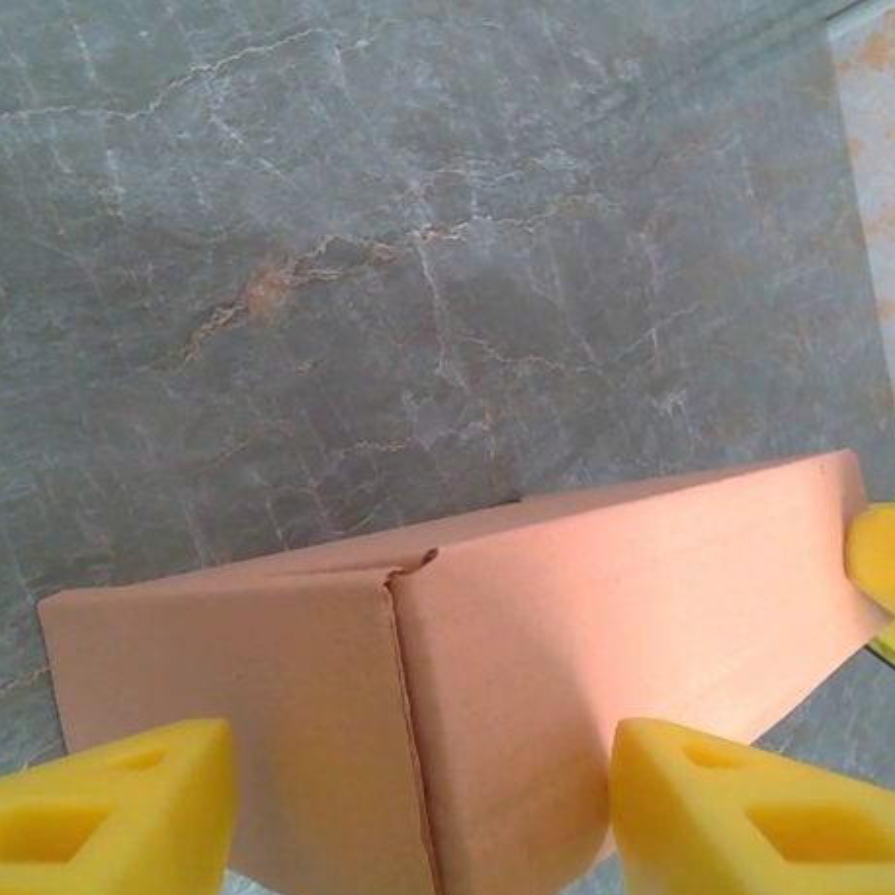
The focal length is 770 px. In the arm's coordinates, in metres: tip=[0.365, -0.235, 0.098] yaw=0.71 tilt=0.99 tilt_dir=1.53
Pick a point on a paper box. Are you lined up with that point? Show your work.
Paper box: at (577, 626)
Going straight down, the gripper lands at: (420, 755)
Error right in the image: about 0.014 m
Error up in the image: about 0.015 m
Image right, in the arm's axes = (cos(yaw), sin(yaw)) = (cos(0.71), sin(0.71)) = (0.758, 0.652)
Image up, in the arm's axes = (-sin(yaw), cos(yaw)) = (-0.652, 0.758)
Move = error right * image right + error up * image up = 0.014 * (0.758, 0.652) + 0.015 * (-0.652, 0.758) = (0.001, 0.020) m
Target = tip + move = (0.365, -0.235) + (0.001, 0.020) = (0.366, -0.215) m
Length of the move = sqrt(0.001^2 + 0.020^2) = 0.02002 m
Lined up (within 0.02 m)? 0.02002 >= 0.02, so no
